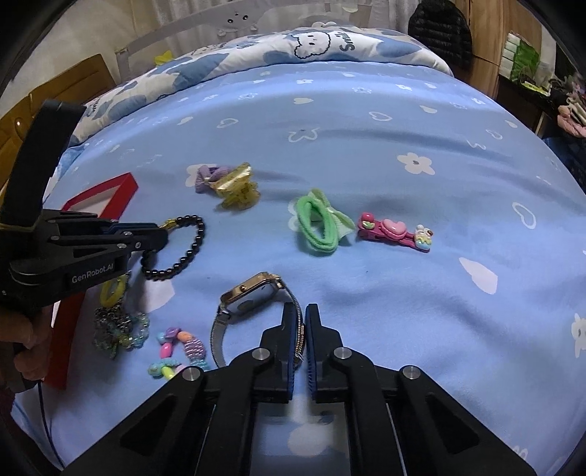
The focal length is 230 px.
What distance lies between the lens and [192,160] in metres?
0.258

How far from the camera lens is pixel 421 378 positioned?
0.061 metres

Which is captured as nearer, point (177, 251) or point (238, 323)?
point (238, 323)

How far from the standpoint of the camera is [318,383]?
0.067 m

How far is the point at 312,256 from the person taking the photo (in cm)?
15.2

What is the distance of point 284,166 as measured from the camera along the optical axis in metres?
0.219

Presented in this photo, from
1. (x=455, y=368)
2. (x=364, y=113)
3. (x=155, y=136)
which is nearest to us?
(x=455, y=368)

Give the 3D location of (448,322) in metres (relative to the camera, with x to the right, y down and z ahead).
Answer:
(0.088, 0.041, 0.105)

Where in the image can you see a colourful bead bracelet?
(180, 352)

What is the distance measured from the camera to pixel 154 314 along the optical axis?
13.8cm

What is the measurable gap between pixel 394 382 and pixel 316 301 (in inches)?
2.78

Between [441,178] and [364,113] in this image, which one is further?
[364,113]

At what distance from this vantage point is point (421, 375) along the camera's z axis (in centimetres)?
6.2

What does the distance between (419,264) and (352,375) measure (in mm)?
100

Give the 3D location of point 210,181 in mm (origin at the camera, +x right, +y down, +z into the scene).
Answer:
(-85, -69, 203)

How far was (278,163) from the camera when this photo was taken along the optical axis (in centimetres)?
22.5

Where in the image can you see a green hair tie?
(317, 227)

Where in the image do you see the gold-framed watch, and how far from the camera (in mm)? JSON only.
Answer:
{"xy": [253, 293], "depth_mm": 122}

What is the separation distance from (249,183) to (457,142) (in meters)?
0.286

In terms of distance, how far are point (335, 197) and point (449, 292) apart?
11.7 cm
